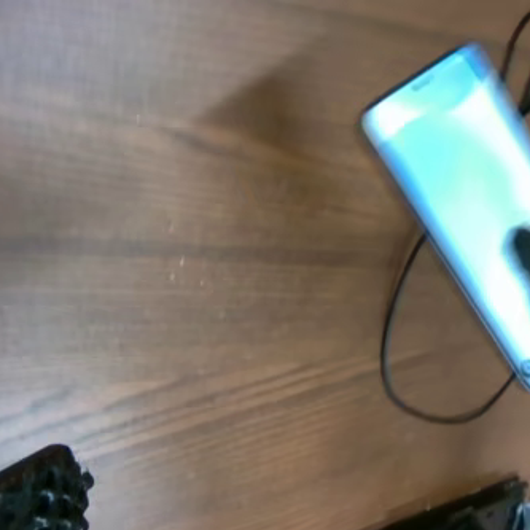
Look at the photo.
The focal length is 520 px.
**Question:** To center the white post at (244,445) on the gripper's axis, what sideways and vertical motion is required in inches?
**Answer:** no white post in view

